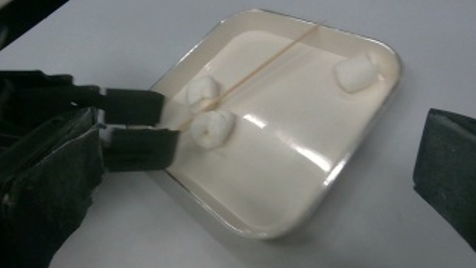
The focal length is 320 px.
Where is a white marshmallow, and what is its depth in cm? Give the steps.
Position in the image: (212, 123)
Endpoints: (189, 130), (231, 130)
Size in the image = 231 - 189 = 42 px
Actual size ~ 2.9 cm
Depth = focal length * actual size / size in the image = 320 * 2.9 / 42 = 22.1 cm
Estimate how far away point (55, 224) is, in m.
0.069
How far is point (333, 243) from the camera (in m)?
0.162
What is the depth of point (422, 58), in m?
0.211
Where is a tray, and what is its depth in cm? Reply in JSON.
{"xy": [257, 179], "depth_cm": 19.4}
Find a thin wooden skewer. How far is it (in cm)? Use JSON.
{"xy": [308, 31], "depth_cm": 24.1}
